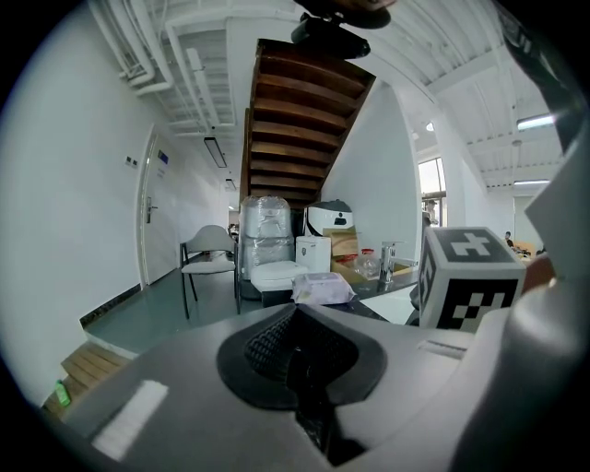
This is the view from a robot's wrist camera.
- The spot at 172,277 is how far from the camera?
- Roughly 1.708 m
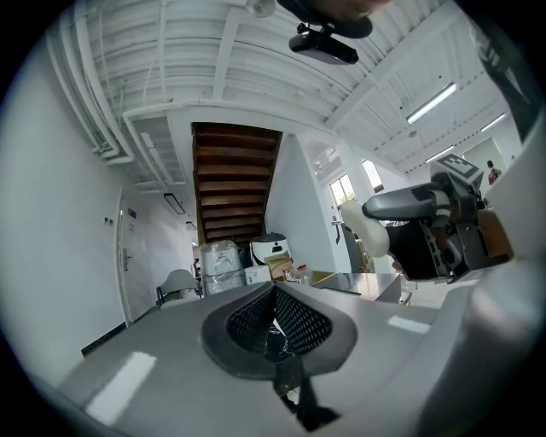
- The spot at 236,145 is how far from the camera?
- Roughly 1.764 m
